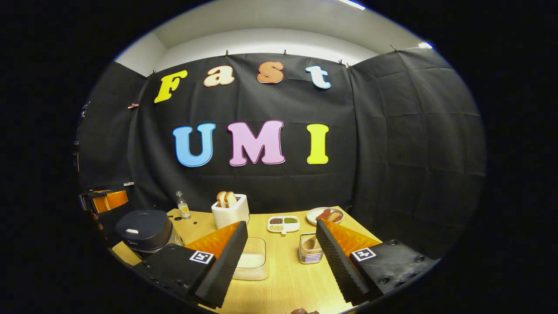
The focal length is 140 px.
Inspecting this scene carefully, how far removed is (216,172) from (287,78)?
3.053 ft

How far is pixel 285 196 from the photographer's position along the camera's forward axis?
3.041 ft

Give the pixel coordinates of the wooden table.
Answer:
(287, 279)

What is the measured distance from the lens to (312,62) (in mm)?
930

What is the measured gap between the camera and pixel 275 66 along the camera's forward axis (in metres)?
0.866

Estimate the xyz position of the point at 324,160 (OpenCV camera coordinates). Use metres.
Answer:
(0.331, 0.001, 0.973)

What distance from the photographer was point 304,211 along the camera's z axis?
781 millimetres

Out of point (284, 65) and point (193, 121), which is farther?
point (284, 65)

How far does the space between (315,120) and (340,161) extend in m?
0.401

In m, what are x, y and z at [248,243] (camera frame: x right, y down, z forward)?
(-0.131, 0.398, 0.481)

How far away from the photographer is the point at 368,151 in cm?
94.6

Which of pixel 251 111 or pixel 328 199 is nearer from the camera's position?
pixel 251 111

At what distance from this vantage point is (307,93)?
93.8 centimetres

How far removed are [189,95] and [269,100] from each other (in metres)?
0.612

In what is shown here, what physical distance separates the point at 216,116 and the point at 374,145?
46.29 inches

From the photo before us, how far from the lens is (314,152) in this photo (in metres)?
0.957

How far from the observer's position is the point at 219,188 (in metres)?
0.846
